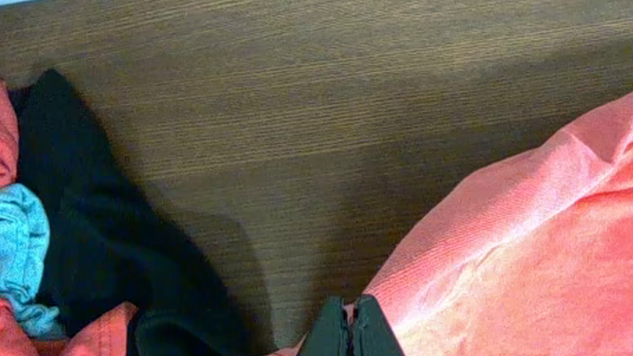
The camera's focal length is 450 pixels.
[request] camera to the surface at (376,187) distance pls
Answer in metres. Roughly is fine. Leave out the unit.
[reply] 0.31
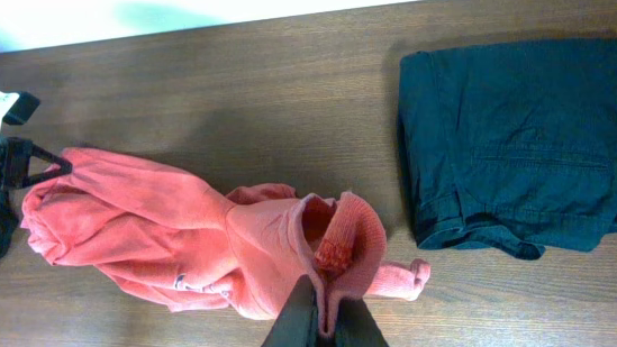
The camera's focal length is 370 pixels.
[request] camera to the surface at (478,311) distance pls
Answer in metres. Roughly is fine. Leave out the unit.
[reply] 0.43
